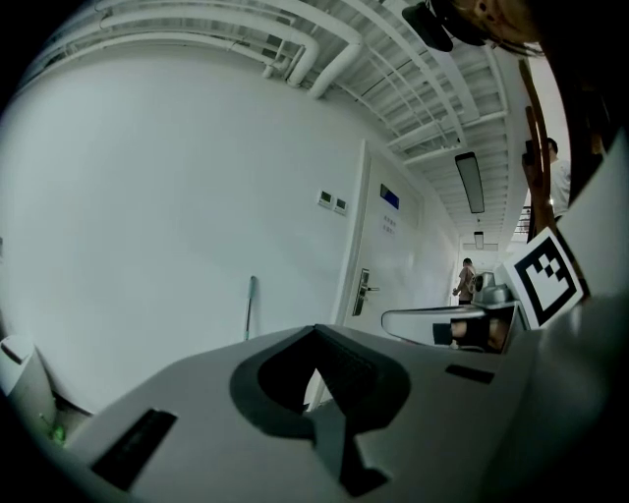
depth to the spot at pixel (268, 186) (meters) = 0.669
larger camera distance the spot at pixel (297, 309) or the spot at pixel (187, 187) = spot at pixel (297, 309)
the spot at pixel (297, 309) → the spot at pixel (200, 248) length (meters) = 0.560
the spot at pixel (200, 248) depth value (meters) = 0.529
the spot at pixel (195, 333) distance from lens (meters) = 0.503
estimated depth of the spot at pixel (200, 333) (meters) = 0.515
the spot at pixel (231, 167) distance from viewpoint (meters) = 0.573
